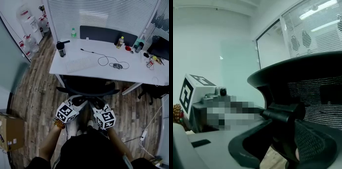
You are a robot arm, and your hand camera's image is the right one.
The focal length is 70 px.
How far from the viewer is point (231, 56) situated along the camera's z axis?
1.755 metres

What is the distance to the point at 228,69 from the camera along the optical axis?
5.665 feet

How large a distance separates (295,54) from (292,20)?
2.054ft

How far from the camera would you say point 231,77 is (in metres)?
1.736

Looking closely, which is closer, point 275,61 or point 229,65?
point 275,61

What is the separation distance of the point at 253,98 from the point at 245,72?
64.8 centimetres

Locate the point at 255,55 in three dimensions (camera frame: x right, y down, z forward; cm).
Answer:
(-6.7, -74.1, 189.8)

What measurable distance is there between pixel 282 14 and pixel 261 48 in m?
0.945

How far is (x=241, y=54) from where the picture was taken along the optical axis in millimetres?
1820

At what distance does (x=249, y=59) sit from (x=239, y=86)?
0.704 m

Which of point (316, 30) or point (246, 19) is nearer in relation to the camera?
point (316, 30)

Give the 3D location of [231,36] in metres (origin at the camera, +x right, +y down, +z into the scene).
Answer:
(-0.743, -1.217, 1.779)

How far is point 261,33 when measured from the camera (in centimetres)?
162.1

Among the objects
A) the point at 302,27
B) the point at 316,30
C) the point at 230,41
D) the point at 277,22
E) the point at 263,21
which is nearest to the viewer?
the point at 316,30

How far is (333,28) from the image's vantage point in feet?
1.451

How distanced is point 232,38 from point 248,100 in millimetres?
1596

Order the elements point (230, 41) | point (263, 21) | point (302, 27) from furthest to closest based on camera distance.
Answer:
point (230, 41), point (263, 21), point (302, 27)

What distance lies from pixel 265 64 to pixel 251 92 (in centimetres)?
75.1

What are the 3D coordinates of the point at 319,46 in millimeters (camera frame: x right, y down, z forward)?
(769, -514, 667)

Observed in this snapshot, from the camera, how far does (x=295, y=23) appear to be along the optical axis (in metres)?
0.879

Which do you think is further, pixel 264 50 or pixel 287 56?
pixel 264 50

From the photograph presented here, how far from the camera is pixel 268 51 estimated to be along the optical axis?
1614mm

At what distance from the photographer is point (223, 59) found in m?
1.702
